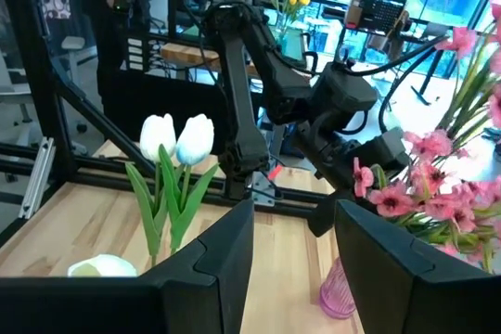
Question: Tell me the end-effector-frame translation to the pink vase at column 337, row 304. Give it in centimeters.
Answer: 8.7 cm to the right, 30.7 cm down, 25.8 cm forward

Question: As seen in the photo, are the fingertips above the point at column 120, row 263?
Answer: yes

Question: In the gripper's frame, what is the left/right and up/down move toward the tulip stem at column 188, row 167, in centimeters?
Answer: 9.7 cm to the left, 5.6 cm down

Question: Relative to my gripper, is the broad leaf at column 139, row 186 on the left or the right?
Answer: left

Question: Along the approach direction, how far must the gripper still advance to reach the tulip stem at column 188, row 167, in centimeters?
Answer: 19.2 cm

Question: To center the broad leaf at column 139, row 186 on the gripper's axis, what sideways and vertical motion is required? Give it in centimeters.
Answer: 14.2 cm to the left, 7.0 cm down

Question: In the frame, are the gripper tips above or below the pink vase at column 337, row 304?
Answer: above

